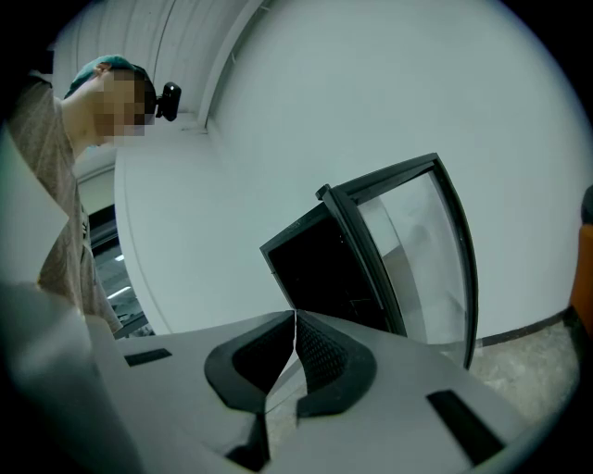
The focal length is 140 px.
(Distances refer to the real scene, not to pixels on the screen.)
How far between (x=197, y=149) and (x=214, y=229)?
898mm

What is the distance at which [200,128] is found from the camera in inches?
45.33

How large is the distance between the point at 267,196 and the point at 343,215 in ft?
2.65

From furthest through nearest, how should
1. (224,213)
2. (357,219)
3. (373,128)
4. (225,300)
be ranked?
(224,213) > (225,300) > (373,128) > (357,219)

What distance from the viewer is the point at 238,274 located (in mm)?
974

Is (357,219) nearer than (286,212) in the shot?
Yes

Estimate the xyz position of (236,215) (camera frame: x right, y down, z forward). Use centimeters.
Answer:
(-50.4, -20.1, 111.0)

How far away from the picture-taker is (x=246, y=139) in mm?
907

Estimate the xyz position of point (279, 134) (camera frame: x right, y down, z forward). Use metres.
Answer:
(-0.109, -0.644, 0.742)

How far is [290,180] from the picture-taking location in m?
0.79

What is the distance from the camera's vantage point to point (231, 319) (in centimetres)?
83.8

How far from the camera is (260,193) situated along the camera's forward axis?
0.95 metres

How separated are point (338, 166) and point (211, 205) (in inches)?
38.56

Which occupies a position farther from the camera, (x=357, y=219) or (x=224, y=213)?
(x=224, y=213)

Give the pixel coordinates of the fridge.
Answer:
[320,269]

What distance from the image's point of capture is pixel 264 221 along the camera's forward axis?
1.01 meters

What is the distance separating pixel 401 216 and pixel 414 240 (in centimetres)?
11.1

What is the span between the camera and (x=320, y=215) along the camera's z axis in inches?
11.74
